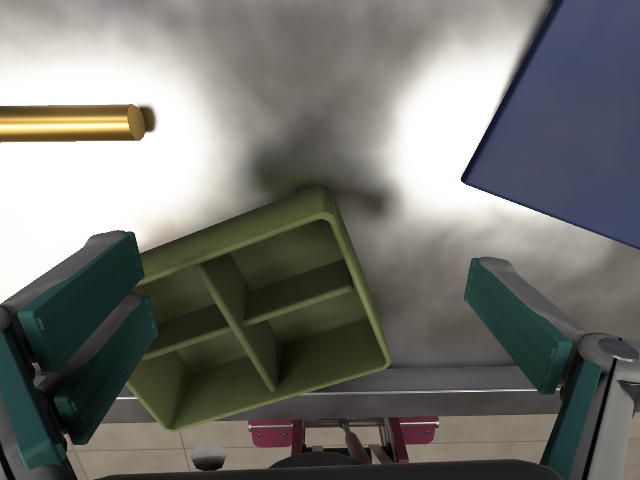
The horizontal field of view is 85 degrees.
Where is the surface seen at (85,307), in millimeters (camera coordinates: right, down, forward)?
(-63, 18, 94)

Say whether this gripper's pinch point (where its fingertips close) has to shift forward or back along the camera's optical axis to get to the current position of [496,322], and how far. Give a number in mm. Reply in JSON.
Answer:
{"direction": "back", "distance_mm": 17}

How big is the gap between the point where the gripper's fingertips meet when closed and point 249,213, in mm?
63

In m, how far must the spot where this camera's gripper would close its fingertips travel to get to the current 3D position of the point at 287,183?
0.067

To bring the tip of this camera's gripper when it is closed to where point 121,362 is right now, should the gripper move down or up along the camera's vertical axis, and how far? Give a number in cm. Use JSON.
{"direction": "down", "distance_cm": 2.3}

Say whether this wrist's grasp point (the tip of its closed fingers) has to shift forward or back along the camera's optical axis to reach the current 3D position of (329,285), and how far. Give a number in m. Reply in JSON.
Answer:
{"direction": "forward", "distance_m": 0.040}

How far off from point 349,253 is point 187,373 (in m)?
0.145

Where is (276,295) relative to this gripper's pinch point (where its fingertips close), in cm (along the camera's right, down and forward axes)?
(-1.9, 1.3, 5.1)

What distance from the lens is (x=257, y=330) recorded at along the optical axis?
0.613ft

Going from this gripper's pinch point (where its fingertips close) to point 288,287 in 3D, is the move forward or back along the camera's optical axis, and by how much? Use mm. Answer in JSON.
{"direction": "forward", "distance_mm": 54}

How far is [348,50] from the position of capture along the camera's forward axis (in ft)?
0.508

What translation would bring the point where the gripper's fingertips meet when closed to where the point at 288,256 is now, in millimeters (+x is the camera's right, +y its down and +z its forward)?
(-14, -7, 61)

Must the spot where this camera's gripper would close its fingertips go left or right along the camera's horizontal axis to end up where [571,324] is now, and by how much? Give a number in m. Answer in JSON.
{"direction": "right", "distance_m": 0.071}

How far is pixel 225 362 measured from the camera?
222 millimetres

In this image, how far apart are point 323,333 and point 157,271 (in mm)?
104

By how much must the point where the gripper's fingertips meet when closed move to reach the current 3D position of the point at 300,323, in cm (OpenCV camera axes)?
(-0.8, 3.5, 8.0)

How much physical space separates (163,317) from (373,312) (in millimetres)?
129

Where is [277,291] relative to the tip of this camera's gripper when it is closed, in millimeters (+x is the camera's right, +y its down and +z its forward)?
(-19, 12, 54)

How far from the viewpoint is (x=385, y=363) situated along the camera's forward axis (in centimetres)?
17.2

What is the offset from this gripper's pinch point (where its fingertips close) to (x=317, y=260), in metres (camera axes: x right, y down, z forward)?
(0.002, -0.004, 0.063)
